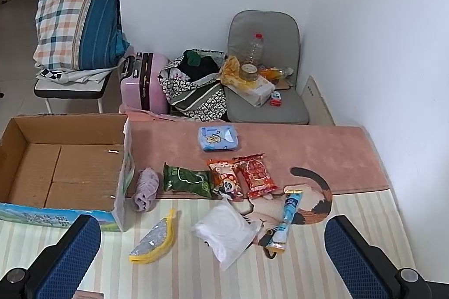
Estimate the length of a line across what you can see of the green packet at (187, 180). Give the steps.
Physical size ≈ 11.2 cm
Edges: (163, 177), (211, 184)
Size in the image = √((211 − 163)² + (184 − 177)²) = 49 px
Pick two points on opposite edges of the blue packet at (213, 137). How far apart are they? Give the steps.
Physical size ≈ 10.2 cm
Edges: (198, 139), (237, 136)
Size in the image = √((237 − 198)² + (139 − 136)²) = 39 px
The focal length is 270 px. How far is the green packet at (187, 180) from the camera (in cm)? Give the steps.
Depth = focal length × physical size / size in the image = 270 × 11.2 / 49 = 61.7 cm
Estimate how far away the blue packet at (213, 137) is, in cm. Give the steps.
Depth = focal length × physical size / size in the image = 270 × 10.2 / 39 = 70.6 cm
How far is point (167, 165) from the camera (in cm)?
62.3
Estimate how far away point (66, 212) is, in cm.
44.1
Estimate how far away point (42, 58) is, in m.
1.172
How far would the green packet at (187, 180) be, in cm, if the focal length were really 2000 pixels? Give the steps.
Depth = focal length × physical size / size in the image = 2000 × 11.2 / 49 = 457.1 cm
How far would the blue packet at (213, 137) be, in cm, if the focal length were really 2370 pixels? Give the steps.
Depth = focal length × physical size / size in the image = 2370 × 10.2 / 39 = 619.8 cm
